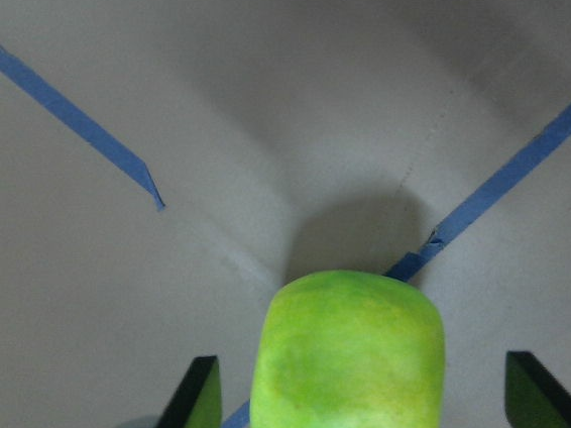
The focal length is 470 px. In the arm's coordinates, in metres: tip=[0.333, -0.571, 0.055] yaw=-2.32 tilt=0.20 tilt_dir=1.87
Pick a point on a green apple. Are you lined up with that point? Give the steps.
Green apple: pixel (350, 363)
Spot straight below the gripper: (359, 363)
Offset right in the picture ≈ -0.003 m
Offset up in the picture ≈ 0.003 m
Picture right, in the arm's axes = (cos(yaw), sin(yaw)) = (cos(-2.32), sin(-2.32)) = (-0.681, -0.732)
Picture up, in the arm's axes = (-sin(yaw), cos(yaw)) = (0.732, -0.681)
Move = offset right × picture right + offset up × picture up = -0.003 × (-0.681, -0.732) + 0.003 × (0.732, -0.681) = (0.004, 0.000) m
Goal = tip + move = (0.333, -0.571) + (0.004, 0.000) = (0.337, -0.571) m
Length of the move = √(0.004² + 0.000²) = 0.004 m
Lined up (within 0.02 m)? 0.004 < 0.02, so yes
